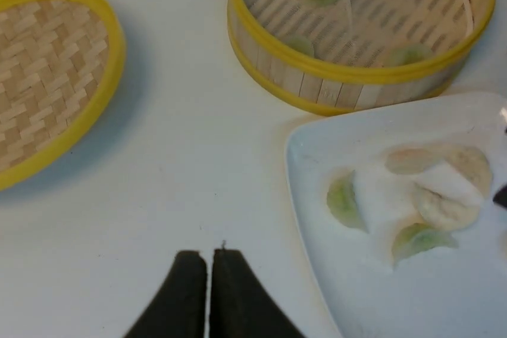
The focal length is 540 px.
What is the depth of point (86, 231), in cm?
47.8
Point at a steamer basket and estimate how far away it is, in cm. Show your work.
Position in the image: (423, 4)
Endpoints: (228, 25), (487, 25)
Size in the image = 487 − 228 = 259 px
True size ≈ 24.6 cm
Distance from the camera = focal length × true size ÷ size in the image = 540 × 24.6 ÷ 259 = 51.3 cm
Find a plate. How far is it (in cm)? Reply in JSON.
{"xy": [444, 310], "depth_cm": 43.8}
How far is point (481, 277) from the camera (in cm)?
45.1
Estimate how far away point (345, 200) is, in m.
0.477
